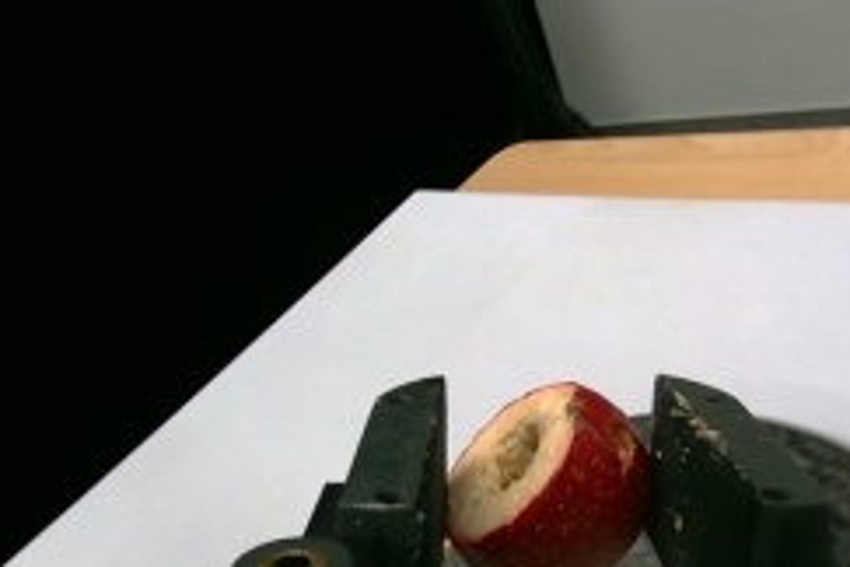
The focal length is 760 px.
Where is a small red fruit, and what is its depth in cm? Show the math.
Position in the image: (550, 474)
Opposite edges: (485, 427), (618, 561)
Size in pixels = √((618 − 485)² + (561 − 427)²) = 189 px
Actual size ≈ 2.3 cm
Depth = focal length × actual size ÷ size in pixels = 760 × 2.3 ÷ 189 = 9.2 cm
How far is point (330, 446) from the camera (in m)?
0.408
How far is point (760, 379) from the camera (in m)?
0.298
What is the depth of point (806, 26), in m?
1.253
